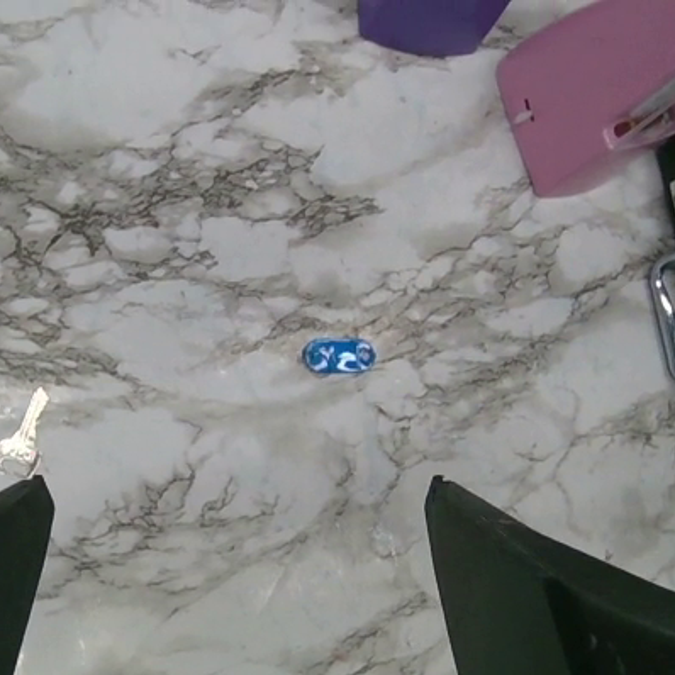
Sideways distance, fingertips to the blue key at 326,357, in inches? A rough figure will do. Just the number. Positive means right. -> +2
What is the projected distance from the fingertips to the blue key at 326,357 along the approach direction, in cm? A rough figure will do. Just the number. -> 22
